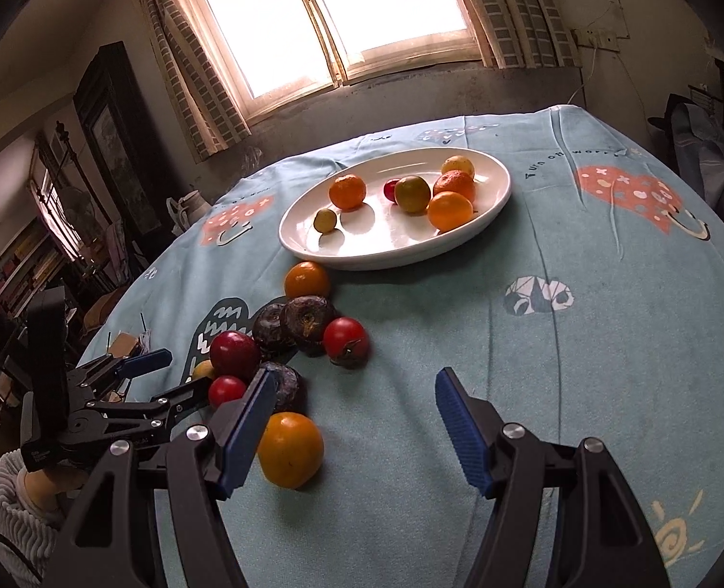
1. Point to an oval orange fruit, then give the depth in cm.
x=290, y=449, 12.6 centimetres
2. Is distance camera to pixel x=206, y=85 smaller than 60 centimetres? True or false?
false
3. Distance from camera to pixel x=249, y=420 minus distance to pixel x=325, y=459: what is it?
My estimate is -6.0 centimetres.
